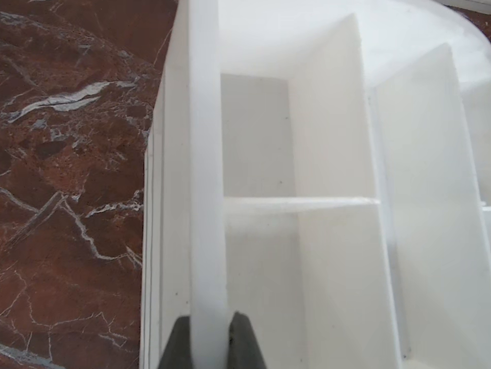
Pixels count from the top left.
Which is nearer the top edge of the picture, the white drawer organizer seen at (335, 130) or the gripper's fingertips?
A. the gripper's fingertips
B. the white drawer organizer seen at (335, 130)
B.

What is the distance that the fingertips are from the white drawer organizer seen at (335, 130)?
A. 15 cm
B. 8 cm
B.

